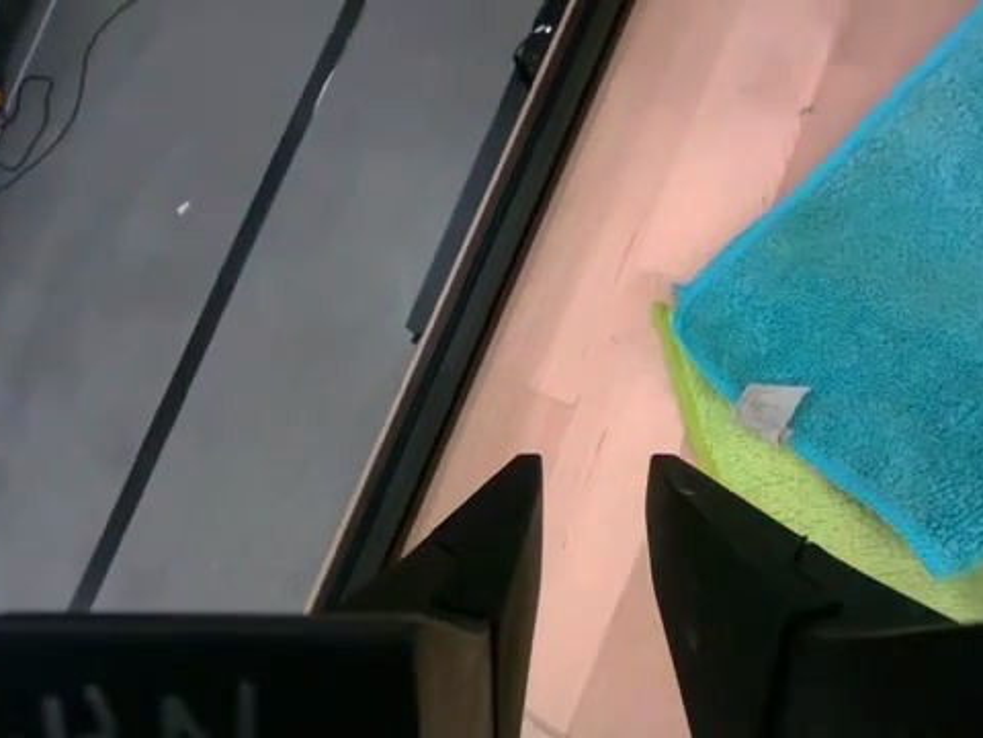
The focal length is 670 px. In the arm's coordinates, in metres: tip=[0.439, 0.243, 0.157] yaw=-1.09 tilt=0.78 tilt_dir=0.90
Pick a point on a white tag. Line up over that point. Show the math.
White tag: at (771, 400)
Spot straight below the gripper: (723, 557)
Gap right in the picture ≈ 0.022 m
Gap up in the picture ≈ 0.054 m
Picture right, in the arm's axes = (cos(yaw), sin(yaw)) = (cos(-1.09), sin(-1.09)) = (0.462, -0.887)
Picture up, in the arm's axes = (-sin(yaw), cos(yaw)) = (0.887, 0.462)
Move = gap right × picture right + gap up × picture up = 0.022 × (0.462, -0.887) + 0.054 × (0.887, 0.462) = (0.058, 0.005) m
Goal = tip + move = (0.439, 0.243) + (0.058, 0.005) = (0.497, 0.248) m
Length of the move = √(0.058² + 0.005²) = 0.058 m
Lined up before the move (within 0.02 m)? 0.058 ≥ 0.02, so no
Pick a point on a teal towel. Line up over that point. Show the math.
Teal towel: at (953, 288)
Spot straight below the gripper: (723, 557)
Gap right in the picture ≈ 0.089 m
Gap up in the picture ≈ 0.088 m
Picture right, in the arm's axes = (cos(yaw), sin(yaw)) = (cos(-1.09), sin(-1.09)) = (0.462, -0.887)
Picture up, in the arm's axes = (-sin(yaw), cos(yaw)) = (0.887, 0.462)
Move = gap right × picture right + gap up × picture up = 0.089 × (0.462, -0.887) + 0.088 × (0.887, 0.462) = (0.119, -0.038) m
Goal = tip + move = (0.439, 0.243) + (0.119, -0.038) = (0.558, 0.205) m
Length of the move = √(0.119² + (-0.038)²) = 0.125 m
Lined up before the move (within 0.02 m)? 0.125 ≥ 0.02, so no
